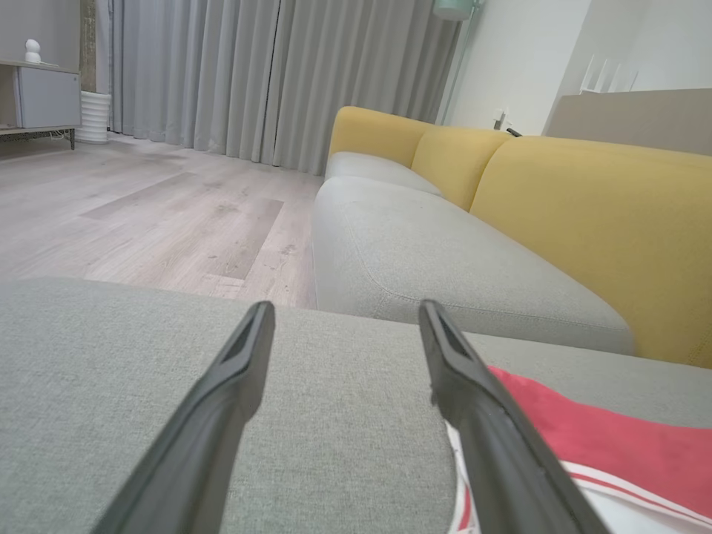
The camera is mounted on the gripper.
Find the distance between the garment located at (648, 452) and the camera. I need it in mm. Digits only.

246

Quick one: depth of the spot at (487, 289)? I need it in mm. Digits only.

639

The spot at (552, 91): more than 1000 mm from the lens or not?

yes

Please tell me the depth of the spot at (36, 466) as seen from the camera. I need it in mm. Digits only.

166

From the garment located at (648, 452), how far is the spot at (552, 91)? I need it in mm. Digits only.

1903

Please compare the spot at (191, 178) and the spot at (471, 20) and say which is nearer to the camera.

spot at (191, 178)

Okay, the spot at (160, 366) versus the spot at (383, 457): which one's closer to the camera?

spot at (383, 457)

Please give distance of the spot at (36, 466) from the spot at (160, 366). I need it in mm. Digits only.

93

